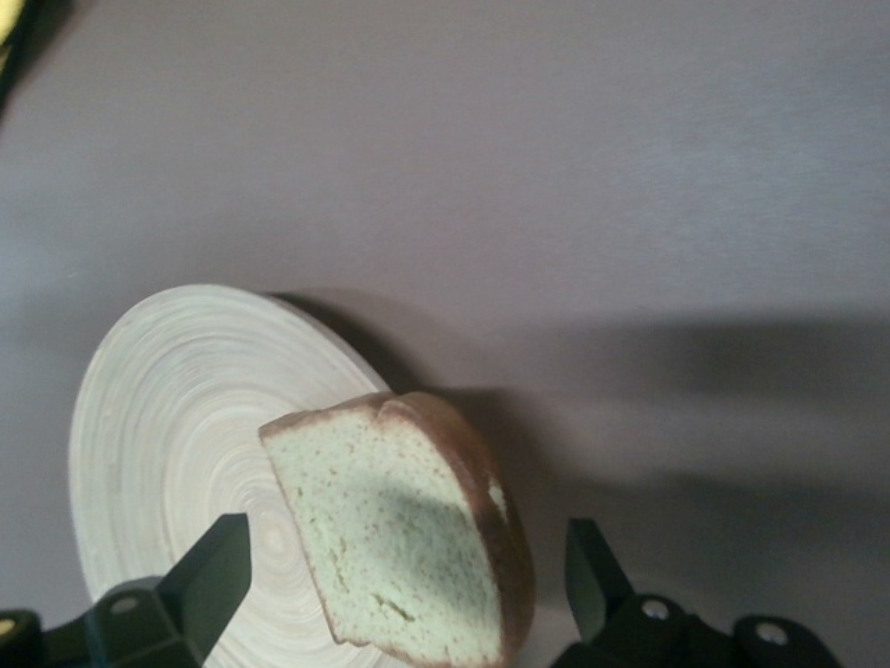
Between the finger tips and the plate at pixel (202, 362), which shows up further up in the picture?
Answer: The plate at pixel (202, 362)
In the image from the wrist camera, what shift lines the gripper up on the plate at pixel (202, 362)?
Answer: 12.9 cm left and 2.8 cm up
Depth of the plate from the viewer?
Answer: 30.7 cm
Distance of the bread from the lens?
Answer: 20.2 cm
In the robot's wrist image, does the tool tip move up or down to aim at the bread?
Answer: Down
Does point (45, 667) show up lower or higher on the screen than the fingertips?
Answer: Lower
